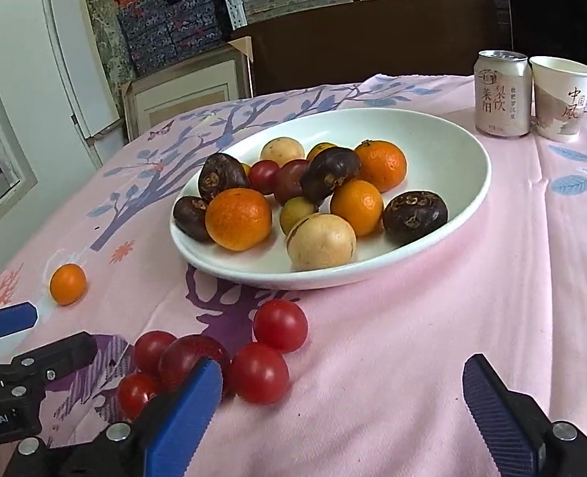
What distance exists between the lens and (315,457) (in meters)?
0.137

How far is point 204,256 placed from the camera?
0.244 m

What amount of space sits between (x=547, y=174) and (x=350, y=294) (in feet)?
0.690

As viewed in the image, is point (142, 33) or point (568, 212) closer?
point (568, 212)

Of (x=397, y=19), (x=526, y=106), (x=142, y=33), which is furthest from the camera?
(x=142, y=33)

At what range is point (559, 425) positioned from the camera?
5.9 cm

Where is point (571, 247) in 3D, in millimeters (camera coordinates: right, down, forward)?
(181, 2, 180)

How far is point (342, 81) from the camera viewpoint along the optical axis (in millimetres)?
1092

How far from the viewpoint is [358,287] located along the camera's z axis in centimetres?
20.9

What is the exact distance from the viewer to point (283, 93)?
23.82 inches

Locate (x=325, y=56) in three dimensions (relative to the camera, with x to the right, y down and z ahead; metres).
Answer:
(0.088, -0.609, 1.065)

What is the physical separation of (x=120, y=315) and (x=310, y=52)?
3.566ft

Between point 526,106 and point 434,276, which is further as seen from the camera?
point 526,106

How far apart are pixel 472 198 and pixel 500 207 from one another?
0.052m

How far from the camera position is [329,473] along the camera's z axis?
129mm

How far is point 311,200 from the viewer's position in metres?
0.233

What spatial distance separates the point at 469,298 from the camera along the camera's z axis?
180 mm

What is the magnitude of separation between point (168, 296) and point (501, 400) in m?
0.232

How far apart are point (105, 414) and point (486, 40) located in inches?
47.19

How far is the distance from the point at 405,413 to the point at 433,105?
401 mm

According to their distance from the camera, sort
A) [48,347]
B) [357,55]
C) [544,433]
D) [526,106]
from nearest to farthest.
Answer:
[544,433], [48,347], [526,106], [357,55]

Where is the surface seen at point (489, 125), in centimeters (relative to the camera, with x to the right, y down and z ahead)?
(20.4, -12.6, 32.2)

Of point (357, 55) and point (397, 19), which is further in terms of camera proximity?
point (357, 55)
